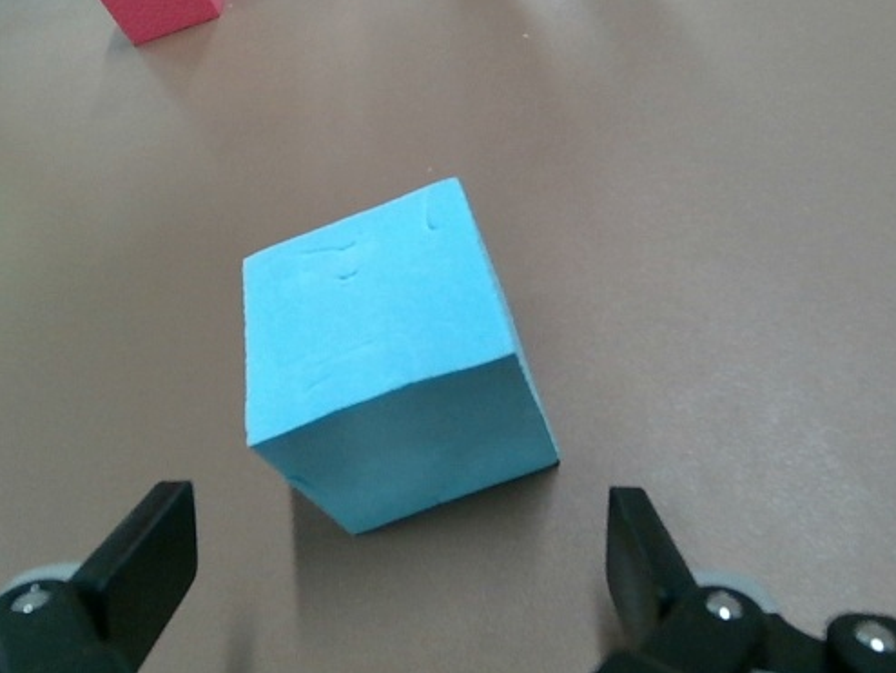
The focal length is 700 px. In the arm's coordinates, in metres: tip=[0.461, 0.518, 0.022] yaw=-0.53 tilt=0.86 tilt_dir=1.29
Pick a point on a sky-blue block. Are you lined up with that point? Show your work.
Sky-blue block: pixel (396, 405)
Spot straight below the gripper: (448, 544)
Gap right in the image ≈ 0.004 m
Gap up in the image ≈ 0.014 m
Image right, in the arm's axes = (cos(yaw), sin(yaw)) = (cos(-0.53), sin(-0.53)) = (0.863, -0.506)
Image up, in the arm's axes = (-sin(yaw), cos(yaw)) = (0.506, 0.863)
Move = gap right × image right + gap up × image up = 0.004 × (0.863, -0.506) + 0.014 × (0.506, 0.863) = (0.011, 0.010) m
Goal = tip + move = (0.461, 0.518) + (0.011, 0.010) = (0.472, 0.528) m
Distance to move = √(0.011² + 0.010²) = 0.015 m
Lined up (within 0.02 m)? 0.015 < 0.02, so yes
